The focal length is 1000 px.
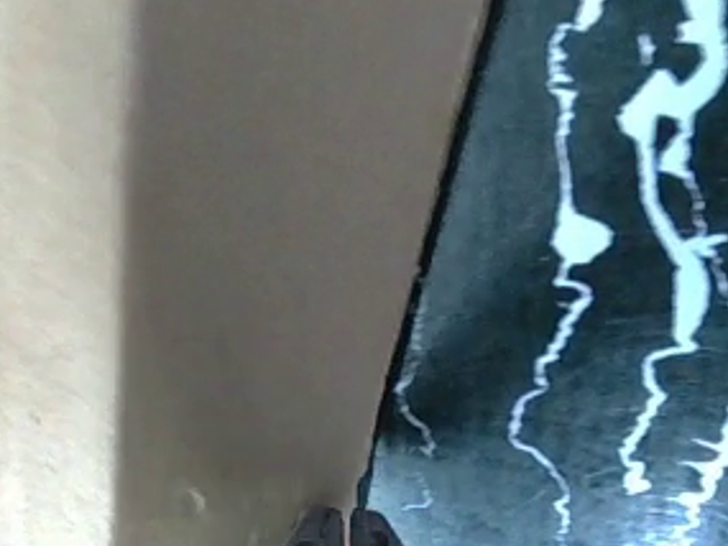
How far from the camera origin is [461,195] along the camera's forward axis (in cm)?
13.3

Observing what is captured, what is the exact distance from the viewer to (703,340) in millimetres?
130

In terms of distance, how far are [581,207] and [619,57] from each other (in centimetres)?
1.9

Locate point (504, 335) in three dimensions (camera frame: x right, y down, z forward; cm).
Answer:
(2.0, 0.9, 13.9)

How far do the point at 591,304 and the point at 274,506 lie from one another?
5.4cm

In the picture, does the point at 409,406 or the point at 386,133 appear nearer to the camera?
the point at 386,133

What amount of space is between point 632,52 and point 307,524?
71mm

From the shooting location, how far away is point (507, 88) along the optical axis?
0.410 feet

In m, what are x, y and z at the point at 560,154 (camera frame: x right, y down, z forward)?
(0.024, -0.014, 0.126)

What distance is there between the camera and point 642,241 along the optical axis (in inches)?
5.01

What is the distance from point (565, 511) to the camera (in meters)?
0.149

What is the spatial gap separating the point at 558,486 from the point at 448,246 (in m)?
0.041

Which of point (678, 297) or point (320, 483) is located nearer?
point (678, 297)

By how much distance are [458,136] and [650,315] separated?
0.112 ft

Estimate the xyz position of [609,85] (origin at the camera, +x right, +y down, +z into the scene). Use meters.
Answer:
(0.029, -0.022, 0.121)

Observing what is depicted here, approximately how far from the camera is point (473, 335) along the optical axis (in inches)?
5.55

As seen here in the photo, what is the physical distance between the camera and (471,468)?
0.151 metres

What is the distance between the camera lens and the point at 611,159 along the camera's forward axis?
0.124 m

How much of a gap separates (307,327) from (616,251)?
0.041m

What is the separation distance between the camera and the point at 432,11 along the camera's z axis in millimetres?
119
